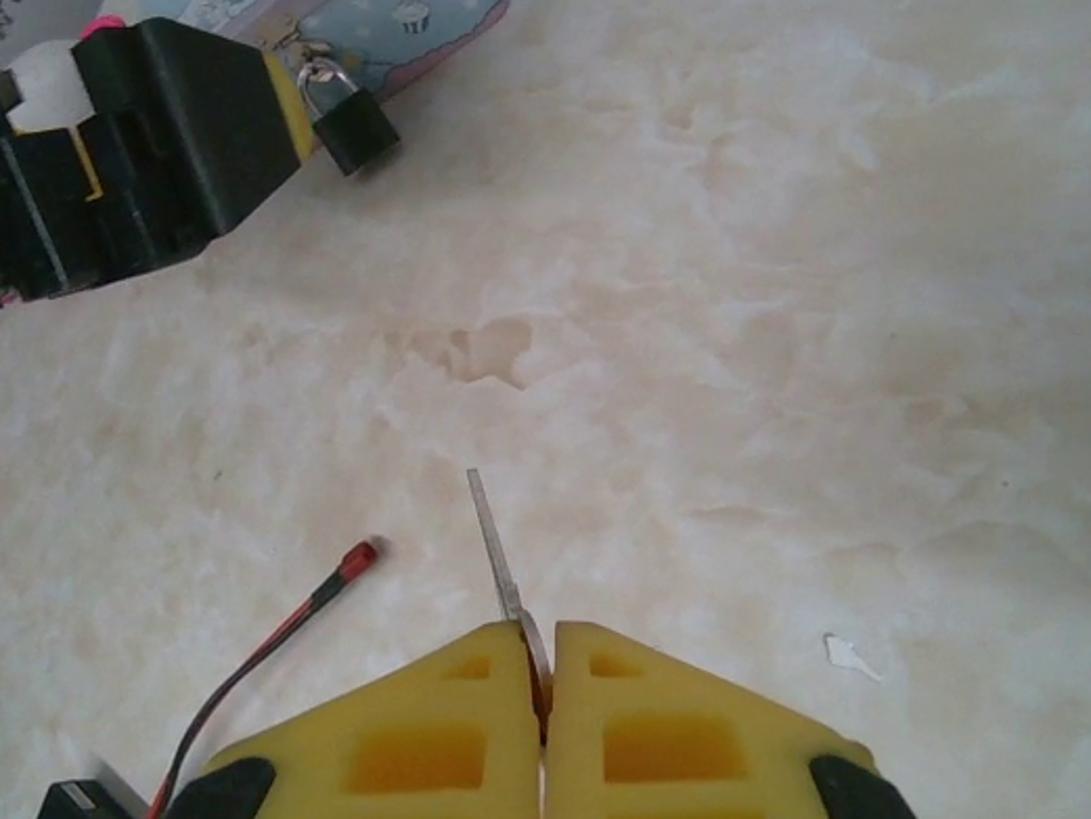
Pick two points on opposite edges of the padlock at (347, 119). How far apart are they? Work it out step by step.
Real span ≈ 5.3 cm
Edges: (308, 61), (375, 160)
Apparent span = √((375 - 308)² + (160 - 61)²) = 120 px
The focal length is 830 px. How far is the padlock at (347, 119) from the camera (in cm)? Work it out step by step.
Distance from the camera = focal length · real span / apparent span = 830 · 5.3 / 120 = 36.7 cm
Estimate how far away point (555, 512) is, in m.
0.27
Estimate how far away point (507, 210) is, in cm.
33.2
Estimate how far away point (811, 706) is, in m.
0.21
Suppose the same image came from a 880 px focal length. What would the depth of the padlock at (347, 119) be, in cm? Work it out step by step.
Distance from the camera = focal length · real span / apparent span = 880 · 5.3 / 120 = 38.9 cm
